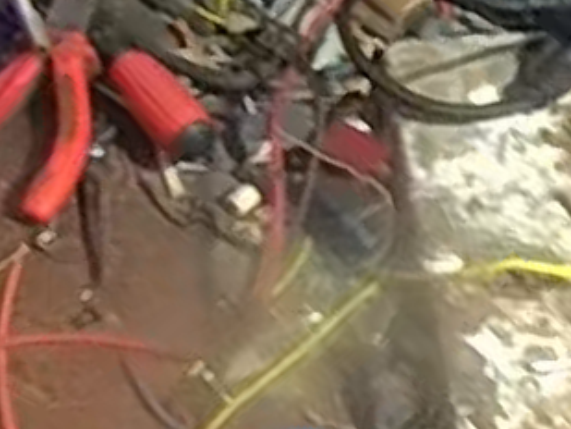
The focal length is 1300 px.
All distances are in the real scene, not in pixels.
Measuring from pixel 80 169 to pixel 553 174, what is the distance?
0.605ft

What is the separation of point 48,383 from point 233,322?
2.86 inches

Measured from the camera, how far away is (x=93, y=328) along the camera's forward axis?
48.3 cm

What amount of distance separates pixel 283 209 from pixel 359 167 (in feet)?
0.12

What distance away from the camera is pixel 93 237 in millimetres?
506

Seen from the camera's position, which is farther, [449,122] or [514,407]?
[449,122]

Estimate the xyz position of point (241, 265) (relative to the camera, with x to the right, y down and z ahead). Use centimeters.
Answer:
(-1.7, 2.0, 50.5)

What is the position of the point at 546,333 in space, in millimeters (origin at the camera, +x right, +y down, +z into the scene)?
(90, 41, 459)

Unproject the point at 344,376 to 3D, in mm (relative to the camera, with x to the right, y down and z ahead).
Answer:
(21, 58, 472)

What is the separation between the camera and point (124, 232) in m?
0.51

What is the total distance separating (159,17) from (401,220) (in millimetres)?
171

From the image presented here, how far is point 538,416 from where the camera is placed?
0.44 m

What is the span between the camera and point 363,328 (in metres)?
0.48

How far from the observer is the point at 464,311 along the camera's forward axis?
0.46 m

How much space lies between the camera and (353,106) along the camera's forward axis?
21.67 inches

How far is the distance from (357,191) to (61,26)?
0.14 meters

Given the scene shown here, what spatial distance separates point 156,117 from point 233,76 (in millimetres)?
40

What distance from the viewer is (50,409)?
461mm

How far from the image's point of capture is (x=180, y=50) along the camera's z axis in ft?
1.85
